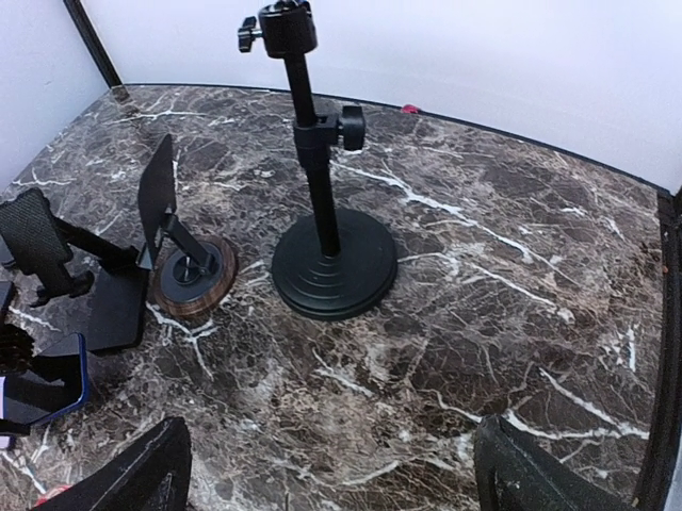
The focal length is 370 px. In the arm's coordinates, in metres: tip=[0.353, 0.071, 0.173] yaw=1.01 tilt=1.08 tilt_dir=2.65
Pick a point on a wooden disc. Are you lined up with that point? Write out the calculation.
Wooden disc: pixel (181, 309)
Going straight down, the gripper lands at: (365, 468)
Gap right in the image ≈ -0.163 m
Gap up in the image ≈ 0.136 m
Image right, in the arm's axes = (cos(yaw), sin(yaw)) = (cos(1.01), sin(1.01)) = (0.532, 0.847)
Image up, in the arm's axes = (-sin(yaw), cos(yaw)) = (-0.847, 0.532)
Move = gap right × image right + gap up × image up = -0.163 × (0.532, 0.847) + 0.136 × (-0.847, 0.532) = (-0.202, -0.066) m
Target = tip + move = (0.353, 0.071) + (-0.202, -0.066) = (0.151, 0.005) m
Distance to move = √((-0.202)² + (-0.066)²) = 0.213 m
Lined up (within 0.02 m)? 0.213 ≥ 0.02, so no
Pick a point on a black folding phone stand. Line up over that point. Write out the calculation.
Black folding phone stand: pixel (195, 279)
Going straight down, the gripper lands at: (365, 468)
Gap right in the image ≈ -0.150 m
Gap up in the image ≈ 0.164 m
Image right, in the arm's axes = (cos(yaw), sin(yaw)) = (cos(1.01), sin(1.01)) = (0.532, 0.847)
Image up, in the arm's axes = (-sin(yaw), cos(yaw)) = (-0.847, 0.532)
Move = gap right × image right + gap up × image up = -0.150 × (0.532, 0.847) + 0.164 × (-0.847, 0.532) = (-0.219, -0.040) m
Target = tip + move = (0.353, 0.071) + (-0.219, -0.040) = (0.134, 0.031) m
Distance to move = √((-0.219)² + (-0.040)²) = 0.223 m
Lined up before moving (within 0.02 m)? 0.223 ≥ 0.02, so no
